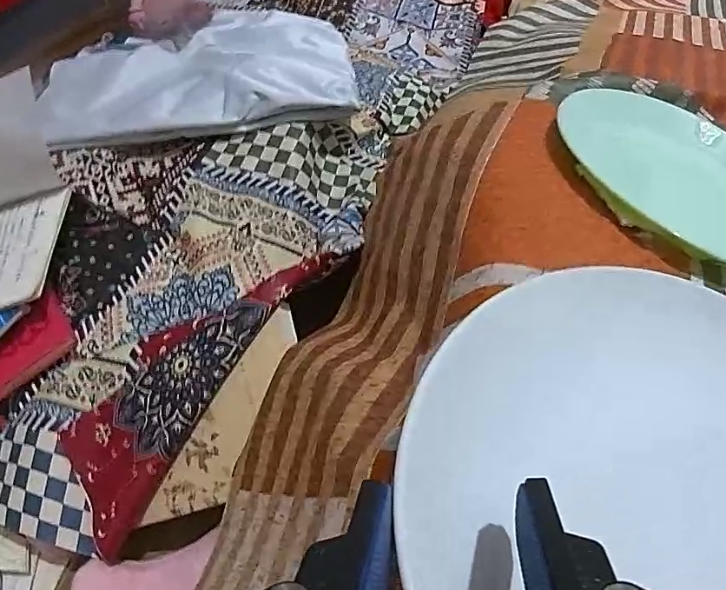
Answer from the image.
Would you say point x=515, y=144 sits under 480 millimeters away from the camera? Yes.
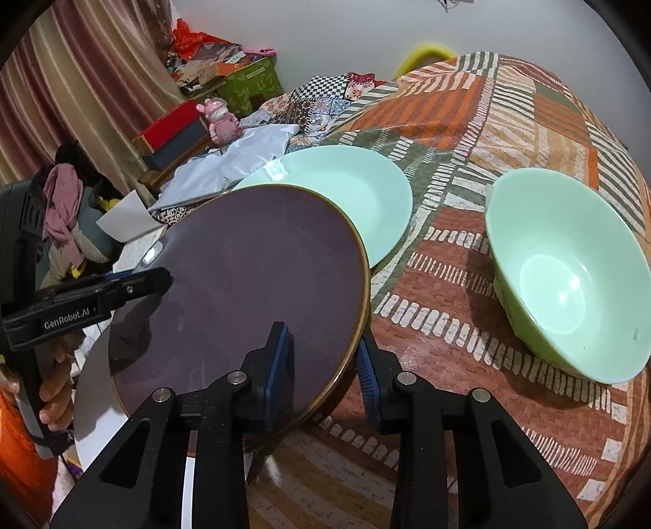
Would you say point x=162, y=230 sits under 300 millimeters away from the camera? No.
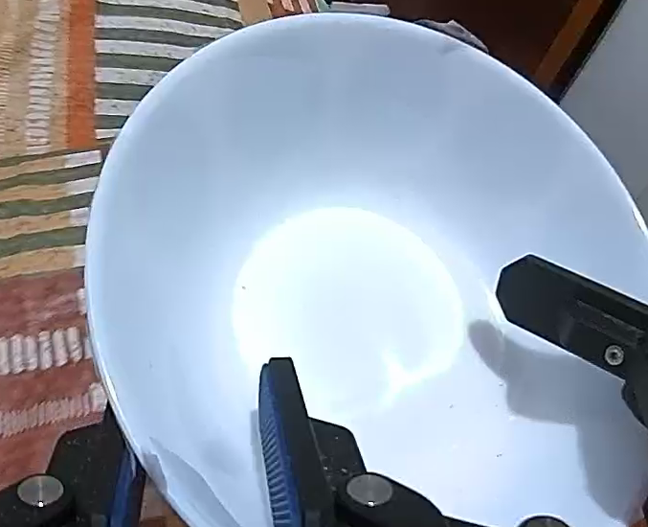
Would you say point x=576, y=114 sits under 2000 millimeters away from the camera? Yes.
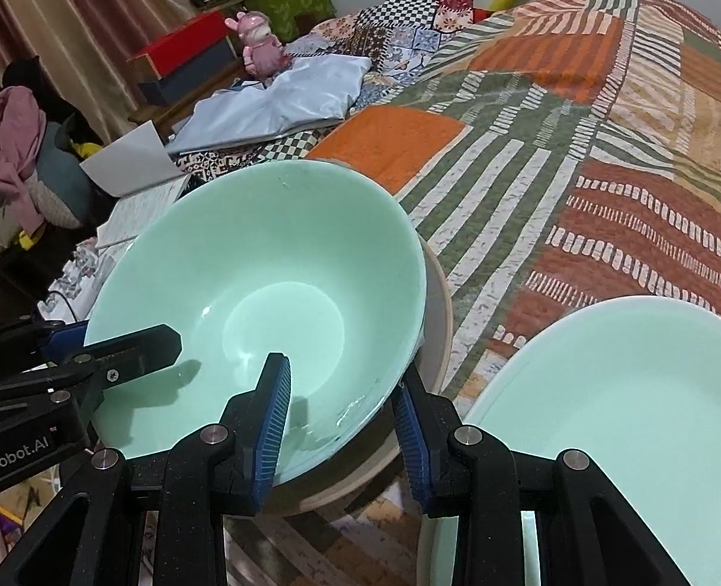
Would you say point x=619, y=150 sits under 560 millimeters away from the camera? Yes.
